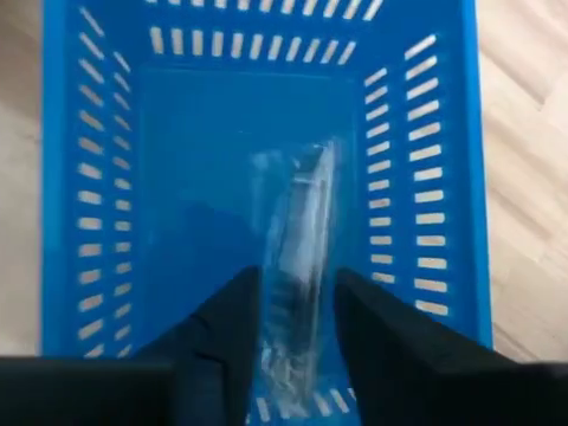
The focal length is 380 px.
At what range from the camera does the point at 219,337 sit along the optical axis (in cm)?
6.6

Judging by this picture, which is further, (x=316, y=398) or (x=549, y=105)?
(x=549, y=105)

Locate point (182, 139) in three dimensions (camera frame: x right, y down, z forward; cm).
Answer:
(-3.9, -2.8, 14.5)

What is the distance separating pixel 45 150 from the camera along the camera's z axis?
84 mm

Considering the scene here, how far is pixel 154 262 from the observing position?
14.0 cm

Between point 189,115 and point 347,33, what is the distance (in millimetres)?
64

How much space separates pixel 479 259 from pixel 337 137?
73 mm

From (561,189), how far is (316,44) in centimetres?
13.7

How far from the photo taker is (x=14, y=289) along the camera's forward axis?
0.134 meters

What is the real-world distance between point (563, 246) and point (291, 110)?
0.469 feet

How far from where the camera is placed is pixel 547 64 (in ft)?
0.621

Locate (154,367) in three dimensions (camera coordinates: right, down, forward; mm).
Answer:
(-12, 14, 35)

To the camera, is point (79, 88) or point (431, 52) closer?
point (79, 88)

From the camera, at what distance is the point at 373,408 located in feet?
0.256

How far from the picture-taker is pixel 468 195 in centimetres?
11.1

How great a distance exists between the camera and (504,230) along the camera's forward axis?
178mm

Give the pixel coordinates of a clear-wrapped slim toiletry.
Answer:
(297, 238)

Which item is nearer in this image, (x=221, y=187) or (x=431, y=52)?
(x=431, y=52)
